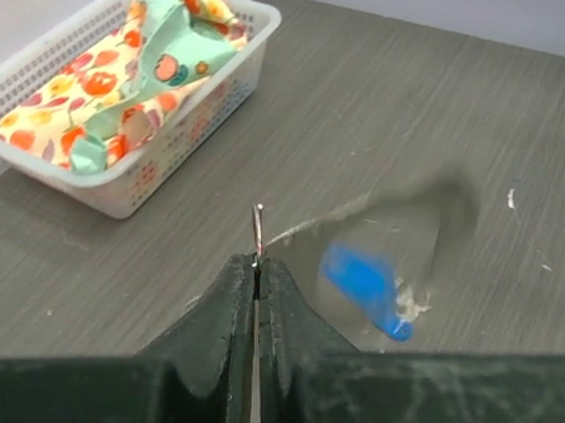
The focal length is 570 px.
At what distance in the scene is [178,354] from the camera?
0.271 feet

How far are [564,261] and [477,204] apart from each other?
0.328 feet

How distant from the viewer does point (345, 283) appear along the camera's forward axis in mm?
550

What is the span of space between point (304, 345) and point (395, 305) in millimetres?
458

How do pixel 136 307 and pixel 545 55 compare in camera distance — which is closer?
pixel 136 307

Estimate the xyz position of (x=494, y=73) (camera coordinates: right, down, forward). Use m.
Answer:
(0.278, -0.181, 0.749)

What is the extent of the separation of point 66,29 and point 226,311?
723 mm

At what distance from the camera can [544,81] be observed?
0.732 metres

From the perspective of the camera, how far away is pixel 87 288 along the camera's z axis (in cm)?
56.9

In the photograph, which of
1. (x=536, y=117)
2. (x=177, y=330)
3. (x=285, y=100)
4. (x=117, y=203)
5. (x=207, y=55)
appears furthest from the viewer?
(x=285, y=100)

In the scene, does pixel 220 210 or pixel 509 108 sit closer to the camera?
pixel 220 210

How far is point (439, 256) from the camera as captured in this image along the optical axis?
0.562 meters

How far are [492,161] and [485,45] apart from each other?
240 mm

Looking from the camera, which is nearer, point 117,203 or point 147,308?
point 147,308

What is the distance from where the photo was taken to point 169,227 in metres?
0.616

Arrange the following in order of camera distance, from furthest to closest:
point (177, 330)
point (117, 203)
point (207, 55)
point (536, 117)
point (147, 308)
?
point (536, 117), point (207, 55), point (117, 203), point (147, 308), point (177, 330)

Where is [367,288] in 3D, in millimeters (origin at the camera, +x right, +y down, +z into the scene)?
(81, 73, 544)

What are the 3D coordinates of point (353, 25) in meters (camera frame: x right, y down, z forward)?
(0.106, -0.282, 0.855)

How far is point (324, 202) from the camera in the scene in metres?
0.622

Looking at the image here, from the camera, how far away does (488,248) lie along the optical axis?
564 millimetres

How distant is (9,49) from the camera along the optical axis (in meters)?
0.685

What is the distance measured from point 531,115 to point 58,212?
57.2 cm

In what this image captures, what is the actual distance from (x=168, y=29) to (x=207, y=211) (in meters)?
0.201
